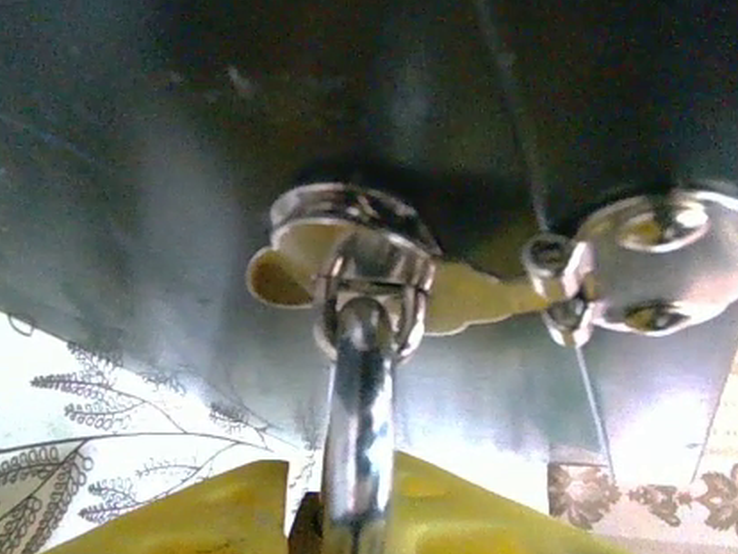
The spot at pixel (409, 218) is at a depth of 6.2 cm.
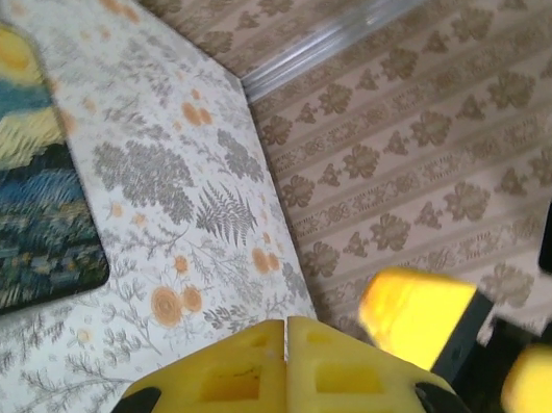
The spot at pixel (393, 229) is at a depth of 70.6 cm.
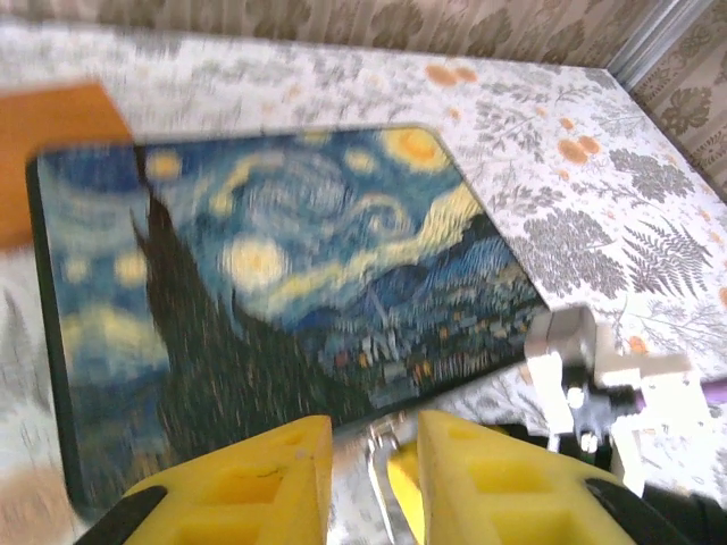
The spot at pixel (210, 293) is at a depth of 20.0 cm.
